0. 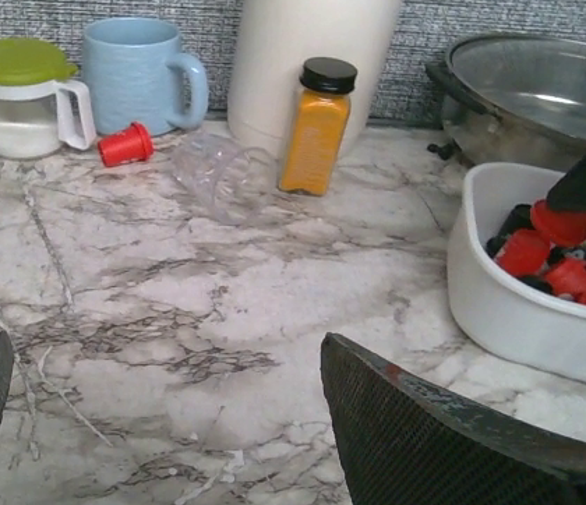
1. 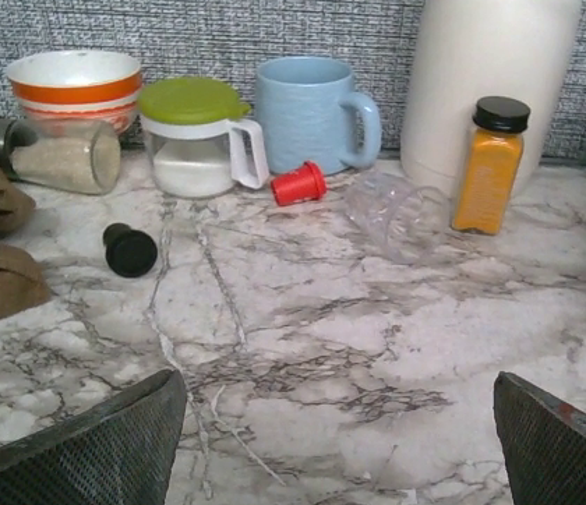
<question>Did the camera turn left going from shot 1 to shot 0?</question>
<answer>no</answer>
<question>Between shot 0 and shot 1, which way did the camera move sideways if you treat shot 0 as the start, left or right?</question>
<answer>left</answer>
